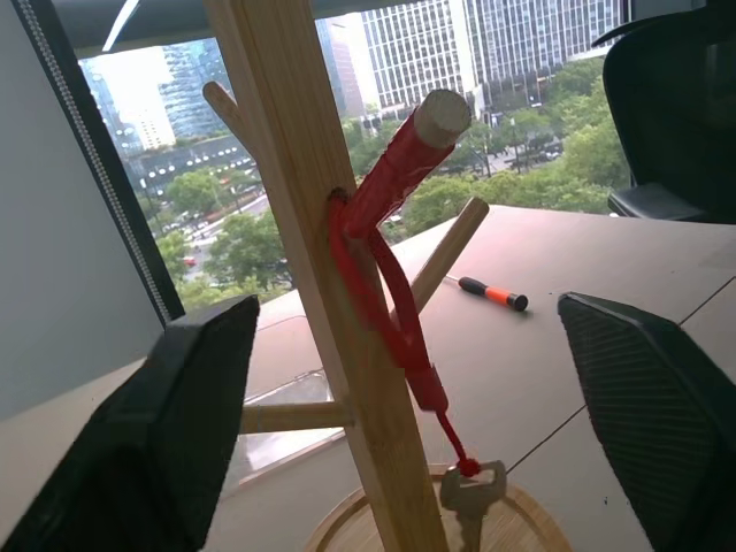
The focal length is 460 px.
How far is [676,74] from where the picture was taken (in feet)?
2.771

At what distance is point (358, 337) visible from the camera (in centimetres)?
14.6

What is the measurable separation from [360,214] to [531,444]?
0.740ft

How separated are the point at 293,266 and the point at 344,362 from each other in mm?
36

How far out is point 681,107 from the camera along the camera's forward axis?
2.793 ft

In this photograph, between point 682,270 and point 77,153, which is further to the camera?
point 77,153

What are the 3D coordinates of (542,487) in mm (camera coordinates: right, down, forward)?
(95, 116, 249)

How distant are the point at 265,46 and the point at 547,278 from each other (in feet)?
1.423

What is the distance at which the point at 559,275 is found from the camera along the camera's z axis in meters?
0.488

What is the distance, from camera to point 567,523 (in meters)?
0.225

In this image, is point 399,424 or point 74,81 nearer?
point 399,424

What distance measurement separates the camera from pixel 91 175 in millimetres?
635

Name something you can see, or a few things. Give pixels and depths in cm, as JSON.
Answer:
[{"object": "thin red strap keychain", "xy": [386, 276], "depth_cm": 12.7}]

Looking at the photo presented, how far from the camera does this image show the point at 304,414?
0.167 meters

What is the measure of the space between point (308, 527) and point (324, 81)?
244 millimetres

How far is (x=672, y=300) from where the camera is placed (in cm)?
38.7

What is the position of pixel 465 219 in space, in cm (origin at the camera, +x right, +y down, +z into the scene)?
(3.6, -2.2, 16.9)

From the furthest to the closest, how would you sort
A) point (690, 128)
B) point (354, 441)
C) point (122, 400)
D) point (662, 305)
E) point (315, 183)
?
point (690, 128)
point (662, 305)
point (354, 441)
point (315, 183)
point (122, 400)
